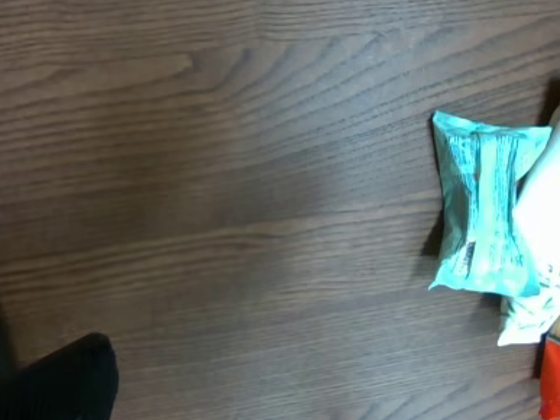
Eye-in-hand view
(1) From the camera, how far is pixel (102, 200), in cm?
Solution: 34.7
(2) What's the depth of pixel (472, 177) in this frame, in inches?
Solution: 12.1
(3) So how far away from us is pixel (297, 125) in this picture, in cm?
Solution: 33.7
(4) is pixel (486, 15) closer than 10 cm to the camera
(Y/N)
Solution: N
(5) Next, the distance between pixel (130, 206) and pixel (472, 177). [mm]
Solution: 239
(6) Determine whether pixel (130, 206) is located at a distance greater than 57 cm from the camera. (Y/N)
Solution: N
